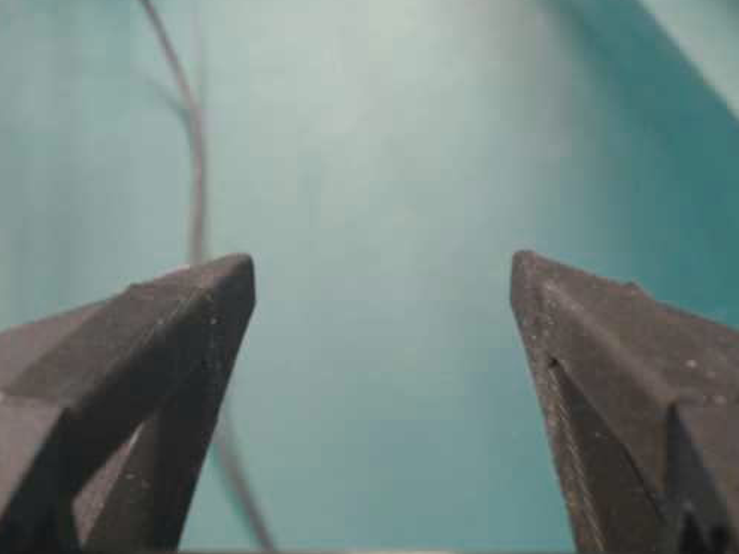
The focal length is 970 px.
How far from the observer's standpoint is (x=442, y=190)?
20.79 inches

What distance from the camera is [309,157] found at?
540 millimetres

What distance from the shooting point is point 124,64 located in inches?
23.40

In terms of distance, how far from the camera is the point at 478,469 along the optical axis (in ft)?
1.34

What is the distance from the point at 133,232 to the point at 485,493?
22.2 cm

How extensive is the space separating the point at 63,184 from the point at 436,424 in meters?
0.24

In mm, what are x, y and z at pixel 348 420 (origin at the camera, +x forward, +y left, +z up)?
(420, 9, -62)

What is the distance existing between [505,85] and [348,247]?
0.18 meters

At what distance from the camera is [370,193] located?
20.60 inches

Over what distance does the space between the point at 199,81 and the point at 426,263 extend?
7.70 inches

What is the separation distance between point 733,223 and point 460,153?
15.5 cm

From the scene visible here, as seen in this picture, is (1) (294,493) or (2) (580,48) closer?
(1) (294,493)

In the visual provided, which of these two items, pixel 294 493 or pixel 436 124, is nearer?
pixel 294 493

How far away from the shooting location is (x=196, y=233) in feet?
1.62

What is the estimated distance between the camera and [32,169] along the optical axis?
522mm

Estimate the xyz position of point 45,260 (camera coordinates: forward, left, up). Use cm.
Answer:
(47.6, 15.8, 0.8)

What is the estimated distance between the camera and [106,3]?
0.64m

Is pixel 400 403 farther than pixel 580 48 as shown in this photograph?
No

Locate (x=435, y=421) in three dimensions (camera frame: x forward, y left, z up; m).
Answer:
(0.423, -0.029, -0.063)

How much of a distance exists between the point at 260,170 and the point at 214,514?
0.682 ft

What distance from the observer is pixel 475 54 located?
62.4 cm
